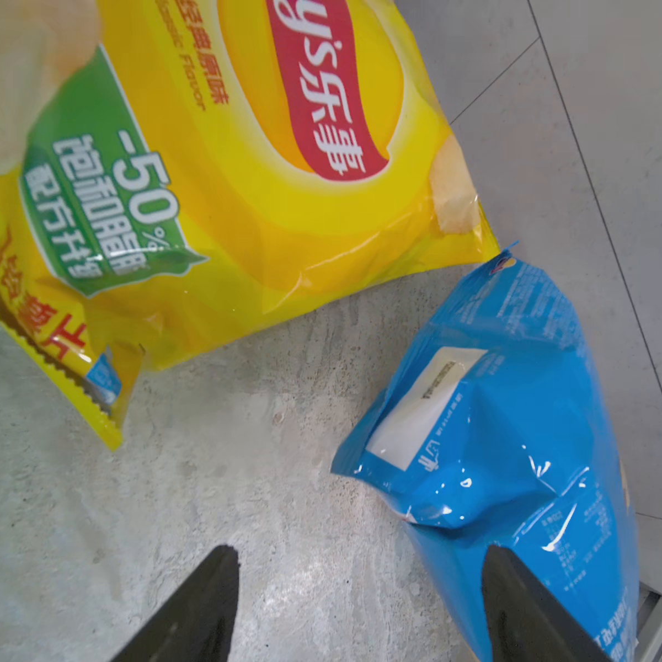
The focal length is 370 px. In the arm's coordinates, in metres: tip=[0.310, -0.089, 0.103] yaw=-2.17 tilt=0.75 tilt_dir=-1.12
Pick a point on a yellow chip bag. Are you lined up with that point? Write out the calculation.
Yellow chip bag: pixel (175, 169)
Spot straight below the gripper: (281, 493)
Offset right in the picture: about -0.051 m
Offset up in the picture: about 0.098 m
Picture right, in the arm's axes = (cos(yaw), sin(yaw)) = (cos(-2.17), sin(-2.17)) = (-0.564, -0.826)
Picture up, in the arm's axes = (-sin(yaw), cos(yaw)) = (0.826, -0.564)
Move = offset right * picture right + offset up * picture up = -0.051 * (-0.564, -0.826) + 0.098 * (0.826, -0.564) = (0.110, -0.013) m
Target = tip + move = (0.310, -0.089) + (0.110, -0.013) = (0.420, -0.102) m
Length of the move = sqrt(0.110^2 + (-0.013)^2) = 0.111 m
Lined up (within 0.02 m)? 0.111 >= 0.02, so no
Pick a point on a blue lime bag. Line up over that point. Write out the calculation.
Blue lime bag: pixel (484, 449)
Spot straight below the gripper: (281, 493)
Offset right in the picture: about 0.057 m
Offset up in the picture: about 0.023 m
Picture right, in the arm's axes = (cos(yaw), sin(yaw)) = (cos(-2.17), sin(-2.17)) = (-0.564, -0.826)
Picture up, in the arm's axes = (-sin(yaw), cos(yaw)) = (0.826, -0.564)
Move = offset right * picture right + offset up * picture up = 0.057 * (-0.564, -0.826) + 0.023 * (0.826, -0.564) = (-0.013, -0.060) m
Target = tip + move = (0.310, -0.089) + (-0.013, -0.060) = (0.297, -0.149) m
Length of the move = sqrt((-0.013)^2 + (-0.060)^2) = 0.061 m
Lined up to begin with (within 0.02 m)? 0.061 >= 0.02, so no
